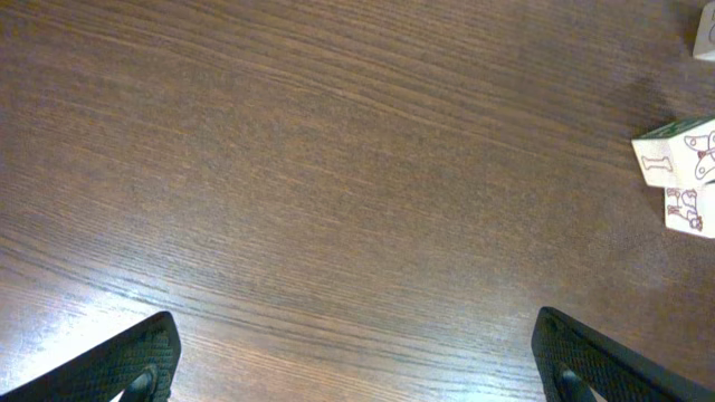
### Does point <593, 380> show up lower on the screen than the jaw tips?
Yep

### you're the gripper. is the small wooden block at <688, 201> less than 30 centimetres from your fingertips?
Yep

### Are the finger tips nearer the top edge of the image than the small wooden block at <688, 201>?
Nope

